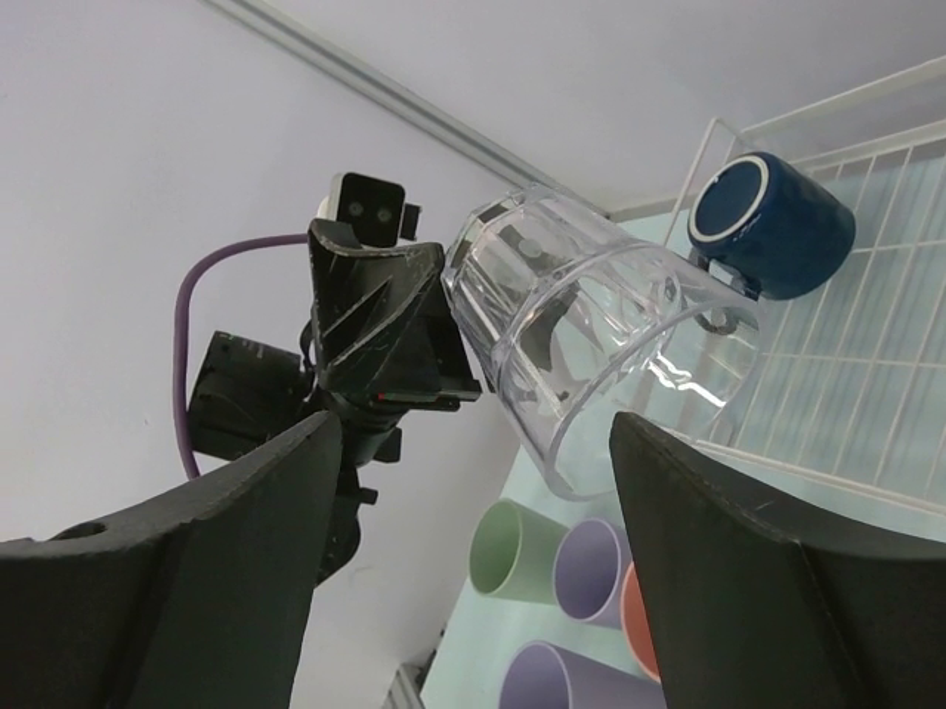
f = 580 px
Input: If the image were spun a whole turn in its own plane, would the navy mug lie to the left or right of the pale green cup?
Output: right
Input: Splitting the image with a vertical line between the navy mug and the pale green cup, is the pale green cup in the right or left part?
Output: left
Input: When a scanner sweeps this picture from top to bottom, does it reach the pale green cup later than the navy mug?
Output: yes
